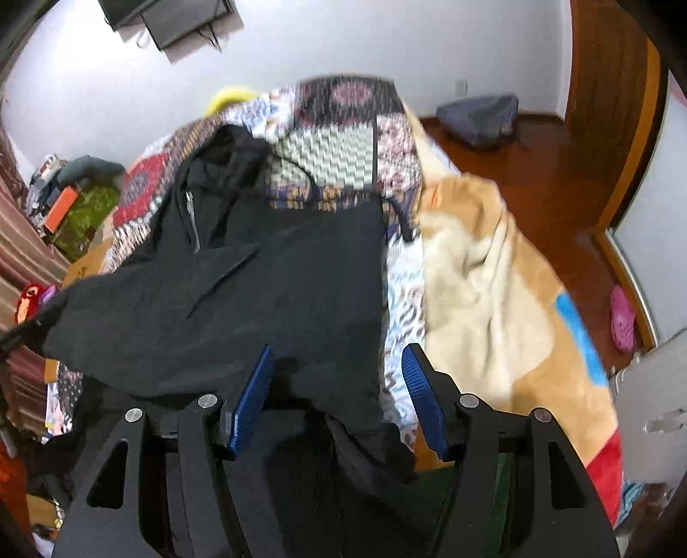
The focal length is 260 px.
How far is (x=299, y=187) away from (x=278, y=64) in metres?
1.101

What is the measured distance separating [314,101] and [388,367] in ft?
1.890

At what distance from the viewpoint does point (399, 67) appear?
0.982 m

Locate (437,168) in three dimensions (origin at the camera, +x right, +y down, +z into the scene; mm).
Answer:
(162, -182, 368)

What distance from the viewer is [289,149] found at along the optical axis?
45.4 centimetres

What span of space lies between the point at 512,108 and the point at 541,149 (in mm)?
327

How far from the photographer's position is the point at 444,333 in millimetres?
165

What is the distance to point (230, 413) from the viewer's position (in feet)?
0.220

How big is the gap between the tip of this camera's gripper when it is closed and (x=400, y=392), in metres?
0.049

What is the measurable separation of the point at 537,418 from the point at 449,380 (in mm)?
36

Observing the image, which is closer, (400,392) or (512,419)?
(512,419)

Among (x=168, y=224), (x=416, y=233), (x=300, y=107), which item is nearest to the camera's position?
(x=416, y=233)

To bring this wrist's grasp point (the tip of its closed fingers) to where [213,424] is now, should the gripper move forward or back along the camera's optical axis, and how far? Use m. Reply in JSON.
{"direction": "back", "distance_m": 0.064}

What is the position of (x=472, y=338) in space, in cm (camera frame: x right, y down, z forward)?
(9.6, 3.8, 16.5)

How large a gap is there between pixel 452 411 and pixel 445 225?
7.49 inches

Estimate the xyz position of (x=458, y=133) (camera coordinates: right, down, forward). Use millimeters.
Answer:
(601, -733, 1031)

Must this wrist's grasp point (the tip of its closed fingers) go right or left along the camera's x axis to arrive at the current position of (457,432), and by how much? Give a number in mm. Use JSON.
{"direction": "right", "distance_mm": 34}

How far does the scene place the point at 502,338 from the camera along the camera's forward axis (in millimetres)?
166

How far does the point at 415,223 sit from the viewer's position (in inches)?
9.30

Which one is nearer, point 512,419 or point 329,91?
point 512,419

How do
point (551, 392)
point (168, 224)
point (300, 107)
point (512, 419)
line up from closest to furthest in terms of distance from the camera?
1. point (512, 419)
2. point (551, 392)
3. point (168, 224)
4. point (300, 107)

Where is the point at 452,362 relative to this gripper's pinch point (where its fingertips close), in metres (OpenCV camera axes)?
(0.073, 0.013, 0.022)

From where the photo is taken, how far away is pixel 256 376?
0.289 feet

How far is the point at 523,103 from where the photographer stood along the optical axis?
1059mm

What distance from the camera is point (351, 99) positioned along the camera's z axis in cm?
49.3

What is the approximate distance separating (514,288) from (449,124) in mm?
1224

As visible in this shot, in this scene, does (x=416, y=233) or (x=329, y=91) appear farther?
(x=329, y=91)
